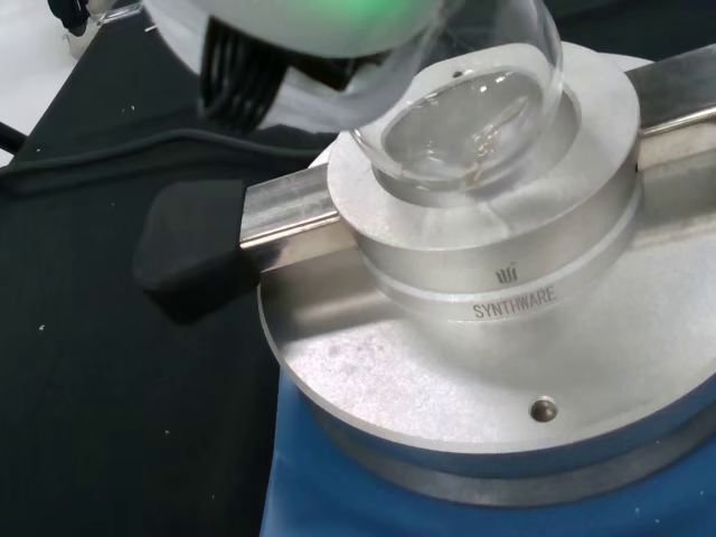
If you stretched a string from the surface at 31,78 straight to the surface at 201,269, how long would it be? In meters, please. Format: JSON Answer: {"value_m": 2.790}
Depth-wise, the surface at 201,269 or the surface at 269,384: which comes first? Format: JSON Answer: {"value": "surface at 201,269"}
How far back is the surface at 31,78 relative to the surface at 406,486, as seen by the camera? In meters, please. Format: JSON Answer: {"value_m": 2.421}
what's the real distance the surface at 269,384 to the surface at 2,231
In meters, please. Format: JSON Answer: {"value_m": 0.261}
how far apart the surface at 152,148 and the surface at 591,64
In meters, please. Format: JSON Answer: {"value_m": 0.347}
Can you tell how far the surface at 591,64 is from the camera? In meters, please. Format: JSON Answer: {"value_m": 0.173}
What's the z-distance of the surface at 152,148 from the camera? In meters, please. Format: JSON Answer: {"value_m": 0.458}
The surface at 2,231 — depth? In meters, please. Format: JSON Answer: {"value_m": 0.455}
